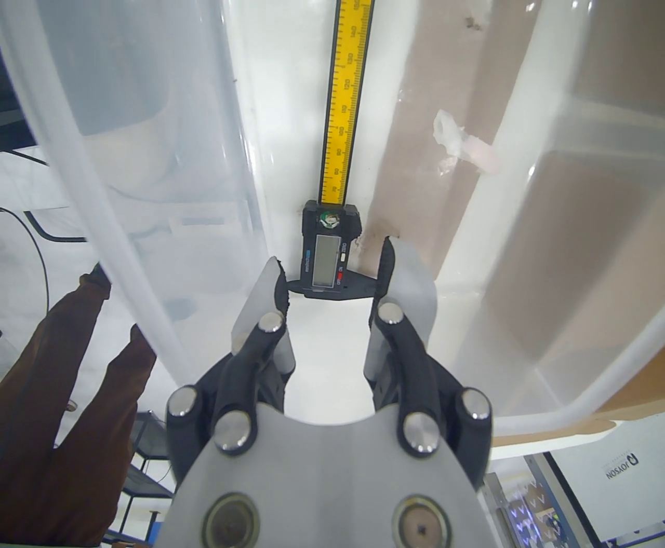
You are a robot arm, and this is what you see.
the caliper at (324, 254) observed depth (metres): 0.155
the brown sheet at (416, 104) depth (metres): 0.124
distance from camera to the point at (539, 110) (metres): 0.126
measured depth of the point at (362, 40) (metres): 0.104
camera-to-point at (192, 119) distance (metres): 0.102
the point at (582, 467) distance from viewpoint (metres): 1.978
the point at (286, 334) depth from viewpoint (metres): 0.086
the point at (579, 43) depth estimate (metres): 0.107
